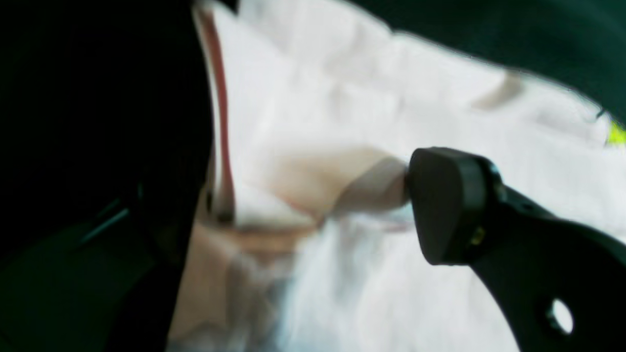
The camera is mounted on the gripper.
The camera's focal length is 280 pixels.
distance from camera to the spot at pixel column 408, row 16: 152 millimetres
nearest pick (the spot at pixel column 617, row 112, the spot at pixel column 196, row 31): the spot at pixel column 196, row 31
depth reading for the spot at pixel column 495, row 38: 168 millimetres
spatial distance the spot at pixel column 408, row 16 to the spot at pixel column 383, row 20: 17 millimetres
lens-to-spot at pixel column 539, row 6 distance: 178 millimetres
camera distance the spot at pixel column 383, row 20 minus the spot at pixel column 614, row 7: -52 millimetres
